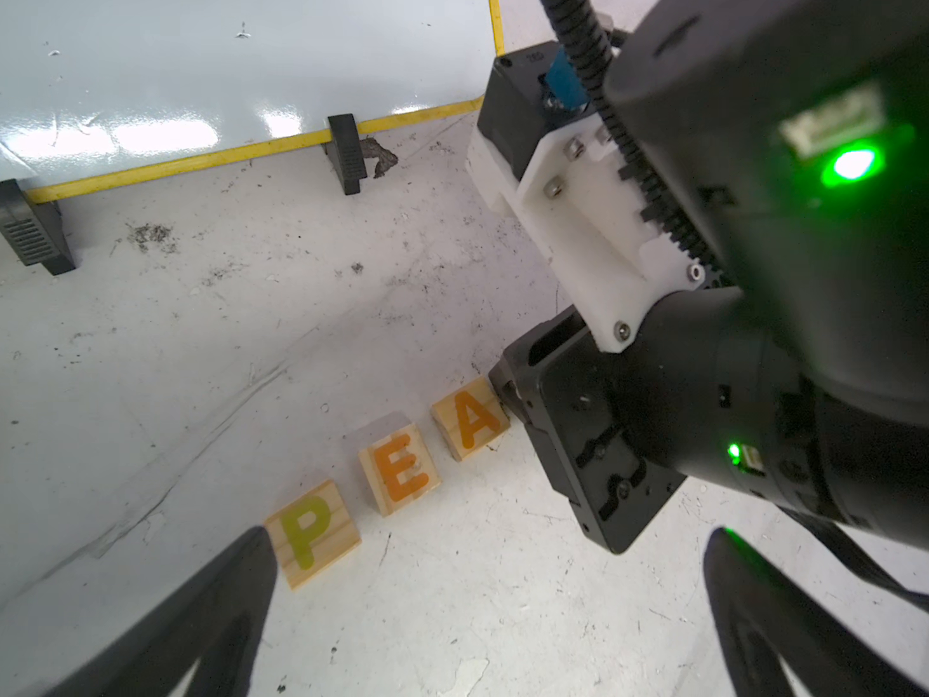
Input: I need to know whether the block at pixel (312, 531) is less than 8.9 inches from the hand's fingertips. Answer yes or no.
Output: Yes.
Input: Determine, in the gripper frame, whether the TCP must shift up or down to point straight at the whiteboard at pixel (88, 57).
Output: Up.
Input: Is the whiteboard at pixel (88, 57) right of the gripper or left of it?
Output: Left.
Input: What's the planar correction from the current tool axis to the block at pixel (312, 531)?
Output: Left by 7.7 centimetres, down by 7.0 centimetres.
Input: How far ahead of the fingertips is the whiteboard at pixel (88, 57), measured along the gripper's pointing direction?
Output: 14.3 centimetres.
